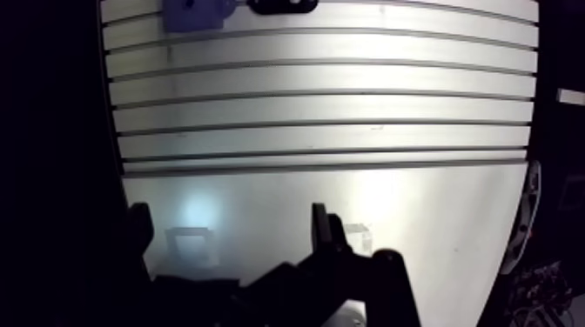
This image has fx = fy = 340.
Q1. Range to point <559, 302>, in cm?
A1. In camera coordinates, point <559, 302> has a depth of 162.3 centimetres.

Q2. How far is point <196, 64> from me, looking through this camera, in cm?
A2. From the viewpoint of this photo, point <196, 64> is 50.3 centimetres away.

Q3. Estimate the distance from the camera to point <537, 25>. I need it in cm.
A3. The photo places point <537, 25> at a depth of 46.1 centimetres.

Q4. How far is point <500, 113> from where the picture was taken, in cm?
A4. Point <500, 113> sits 52.8 centimetres from the camera.

